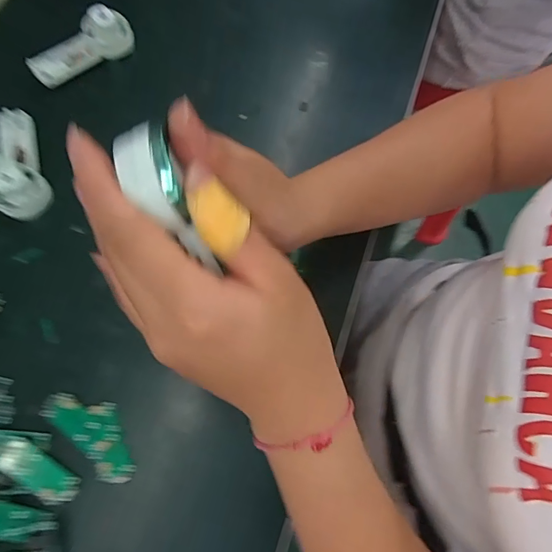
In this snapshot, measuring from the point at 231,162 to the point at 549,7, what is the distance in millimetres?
660

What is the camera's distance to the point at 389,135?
303 millimetres

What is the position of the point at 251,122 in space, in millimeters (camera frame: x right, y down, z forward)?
(-22, -137, 377)

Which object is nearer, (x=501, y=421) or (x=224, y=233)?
(x=224, y=233)

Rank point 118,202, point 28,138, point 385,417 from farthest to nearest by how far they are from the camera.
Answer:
point 385,417
point 28,138
point 118,202

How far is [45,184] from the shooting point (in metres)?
0.33

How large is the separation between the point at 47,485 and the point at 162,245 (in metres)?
0.21

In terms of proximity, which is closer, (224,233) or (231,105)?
(224,233)

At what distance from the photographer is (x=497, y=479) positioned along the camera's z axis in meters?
0.19

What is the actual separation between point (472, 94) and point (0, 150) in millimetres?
371

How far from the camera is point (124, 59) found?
1.280 ft

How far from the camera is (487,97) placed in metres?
0.31

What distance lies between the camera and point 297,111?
1.261 ft

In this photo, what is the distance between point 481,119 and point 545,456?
22.4 centimetres

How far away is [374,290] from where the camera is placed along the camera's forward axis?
1.598ft

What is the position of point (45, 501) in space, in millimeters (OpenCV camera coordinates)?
(-146, 143, 254)

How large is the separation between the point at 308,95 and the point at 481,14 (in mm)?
409

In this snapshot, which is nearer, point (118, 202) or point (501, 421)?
point (118, 202)

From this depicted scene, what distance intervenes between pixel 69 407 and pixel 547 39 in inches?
30.74

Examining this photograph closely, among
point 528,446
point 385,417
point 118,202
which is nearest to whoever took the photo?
point 118,202

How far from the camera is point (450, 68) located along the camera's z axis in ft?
2.38

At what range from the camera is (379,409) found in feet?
1.28

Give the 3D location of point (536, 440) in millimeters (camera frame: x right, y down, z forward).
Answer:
(107, 68, 174)
